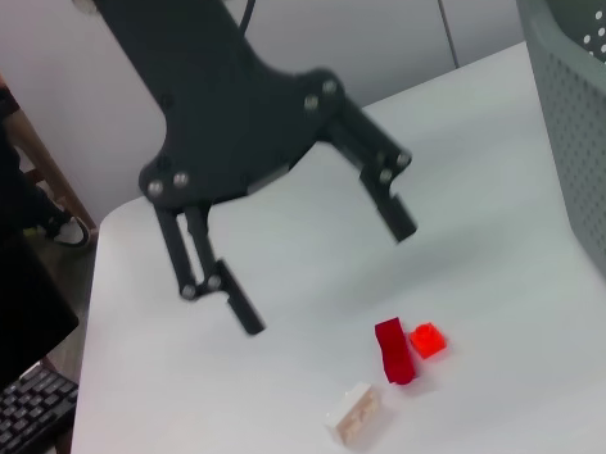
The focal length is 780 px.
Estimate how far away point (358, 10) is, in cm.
73.5
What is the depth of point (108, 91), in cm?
72.2
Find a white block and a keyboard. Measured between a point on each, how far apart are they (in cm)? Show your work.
White block: pixel (356, 416), depth ≈ 40.6 cm
Keyboard: pixel (19, 426), depth ≈ 82.0 cm
Difference in the image plane ≈ 38.9 cm
Depth difference = 82.0 - 40.6 = 41.4 cm
Distance = √(difference in the image plane² + depth difference²) = √(38.9² + 41.4²) = 56.8 cm
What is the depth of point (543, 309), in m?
0.440
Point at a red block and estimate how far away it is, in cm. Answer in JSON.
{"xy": [396, 349], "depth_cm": 43.2}
